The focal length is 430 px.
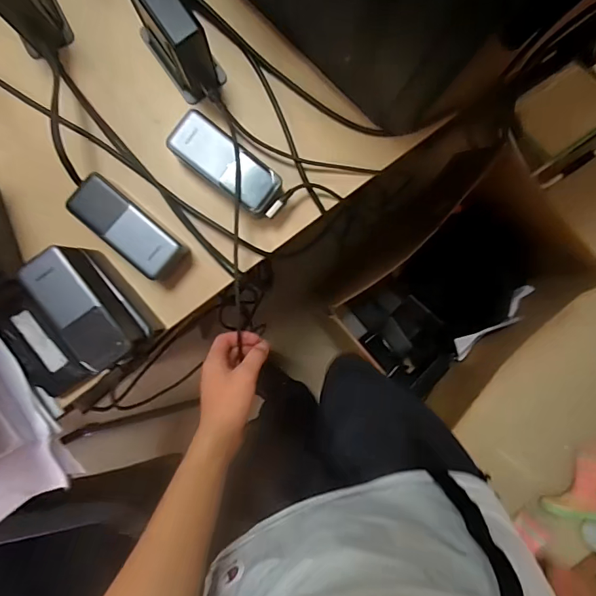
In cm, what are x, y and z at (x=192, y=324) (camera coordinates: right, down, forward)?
(-19.2, 4.8, 78.0)

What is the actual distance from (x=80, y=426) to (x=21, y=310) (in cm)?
86.0

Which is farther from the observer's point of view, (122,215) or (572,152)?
(572,152)

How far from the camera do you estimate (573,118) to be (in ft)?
3.962

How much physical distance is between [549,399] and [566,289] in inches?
21.29

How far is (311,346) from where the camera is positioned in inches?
44.11

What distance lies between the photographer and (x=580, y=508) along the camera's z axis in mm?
1383

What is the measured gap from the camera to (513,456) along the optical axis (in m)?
1.422

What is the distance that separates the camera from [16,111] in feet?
1.716

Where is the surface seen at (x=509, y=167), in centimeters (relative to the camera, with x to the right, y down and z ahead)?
(51.5, -31.8, 104.6)

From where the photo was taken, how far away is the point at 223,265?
521 millimetres

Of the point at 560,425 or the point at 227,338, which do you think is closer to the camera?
the point at 227,338

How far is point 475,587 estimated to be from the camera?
0.322m

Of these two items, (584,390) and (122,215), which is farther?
(584,390)

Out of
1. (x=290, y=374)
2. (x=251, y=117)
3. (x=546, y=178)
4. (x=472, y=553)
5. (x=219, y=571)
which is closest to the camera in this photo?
(x=472, y=553)

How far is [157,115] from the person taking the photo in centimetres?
53.1

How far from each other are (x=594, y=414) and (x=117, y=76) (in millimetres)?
1613

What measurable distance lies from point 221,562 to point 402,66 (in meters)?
0.593

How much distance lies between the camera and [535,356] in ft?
4.685

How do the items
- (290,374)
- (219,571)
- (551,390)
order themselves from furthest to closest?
(551,390) → (290,374) → (219,571)

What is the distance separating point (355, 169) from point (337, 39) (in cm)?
14.6

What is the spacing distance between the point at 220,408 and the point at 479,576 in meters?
0.259

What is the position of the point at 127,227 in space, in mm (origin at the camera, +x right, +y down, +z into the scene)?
(-188, -78, 472)
